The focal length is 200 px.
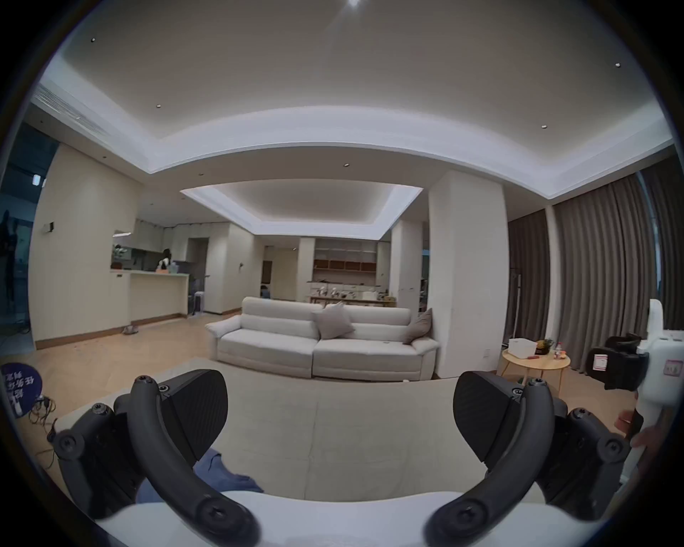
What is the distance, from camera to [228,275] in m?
4.765

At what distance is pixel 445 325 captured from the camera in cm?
188.1

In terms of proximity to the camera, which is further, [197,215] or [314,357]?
[197,215]

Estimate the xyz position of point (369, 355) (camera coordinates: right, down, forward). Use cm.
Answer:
(28.1, 82.3, 194.7)

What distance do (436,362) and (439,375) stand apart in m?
0.149

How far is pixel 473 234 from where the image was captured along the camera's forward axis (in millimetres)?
1829

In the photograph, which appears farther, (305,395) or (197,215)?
(197,215)

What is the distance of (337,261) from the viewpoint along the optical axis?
19.055ft

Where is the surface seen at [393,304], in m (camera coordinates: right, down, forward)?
(1.055, 0.613, 4.006)

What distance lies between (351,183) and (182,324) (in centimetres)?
417.9

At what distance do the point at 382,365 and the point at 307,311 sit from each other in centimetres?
118.5

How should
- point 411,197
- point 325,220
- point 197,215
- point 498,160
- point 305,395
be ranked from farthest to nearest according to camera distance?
point 325,220 > point 197,215 > point 411,197 > point 498,160 > point 305,395

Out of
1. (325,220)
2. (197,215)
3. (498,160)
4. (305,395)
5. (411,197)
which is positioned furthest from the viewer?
(325,220)

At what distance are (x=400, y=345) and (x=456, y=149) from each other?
2352 millimetres

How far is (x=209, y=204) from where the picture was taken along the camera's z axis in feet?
11.187

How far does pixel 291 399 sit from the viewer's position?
0.843 m

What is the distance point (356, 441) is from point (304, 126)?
98.06 inches

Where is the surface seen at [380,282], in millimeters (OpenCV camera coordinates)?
(1096, 219, 5724)

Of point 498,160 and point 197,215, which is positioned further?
point 197,215

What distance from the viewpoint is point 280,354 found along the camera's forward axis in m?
1.964

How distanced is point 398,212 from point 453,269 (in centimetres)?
224.7

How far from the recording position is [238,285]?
5.330 m

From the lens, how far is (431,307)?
227.0 cm
